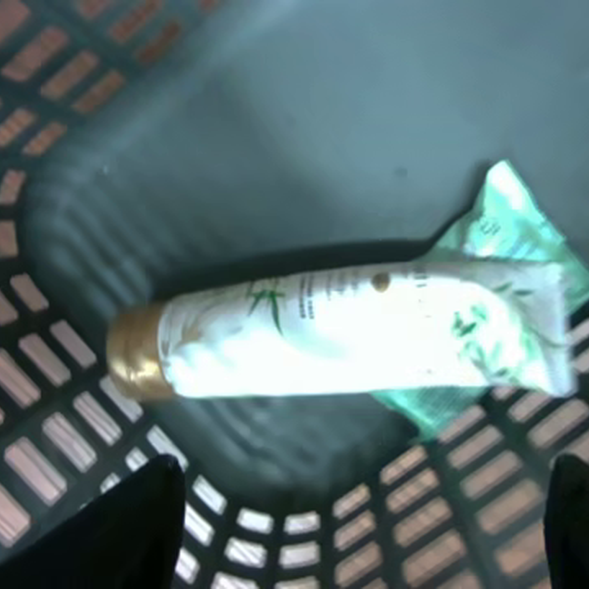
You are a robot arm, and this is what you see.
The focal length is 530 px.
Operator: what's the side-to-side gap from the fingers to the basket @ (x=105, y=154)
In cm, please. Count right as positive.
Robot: -12.6
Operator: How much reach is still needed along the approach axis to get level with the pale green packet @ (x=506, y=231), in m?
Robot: 0.186
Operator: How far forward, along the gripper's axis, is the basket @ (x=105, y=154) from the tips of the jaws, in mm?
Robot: 198
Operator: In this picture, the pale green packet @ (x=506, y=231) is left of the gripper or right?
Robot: right
